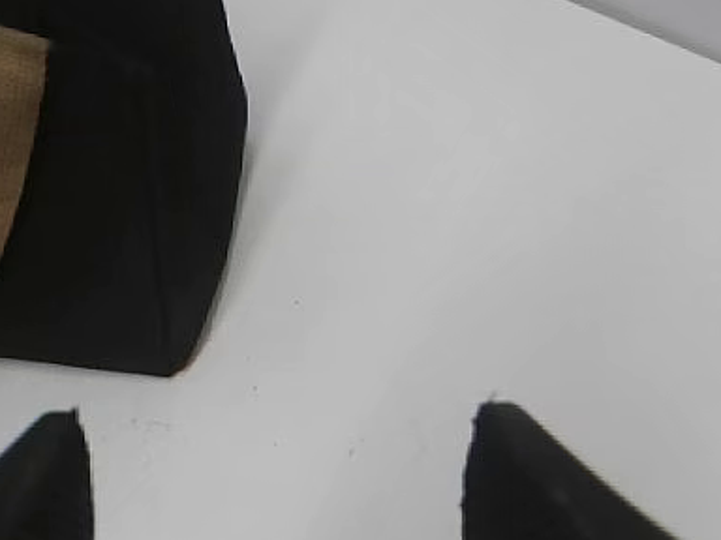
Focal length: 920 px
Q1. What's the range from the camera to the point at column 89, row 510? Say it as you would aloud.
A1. eleven centimetres

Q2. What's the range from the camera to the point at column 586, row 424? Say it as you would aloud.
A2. forty-six centimetres

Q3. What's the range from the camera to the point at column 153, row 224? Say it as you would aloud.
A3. thirty-eight centimetres

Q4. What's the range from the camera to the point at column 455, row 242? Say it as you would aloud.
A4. fifty-one centimetres

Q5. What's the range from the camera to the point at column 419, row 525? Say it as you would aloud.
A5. forty-three centimetres

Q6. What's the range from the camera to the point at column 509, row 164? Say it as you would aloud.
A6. fifty-three centimetres

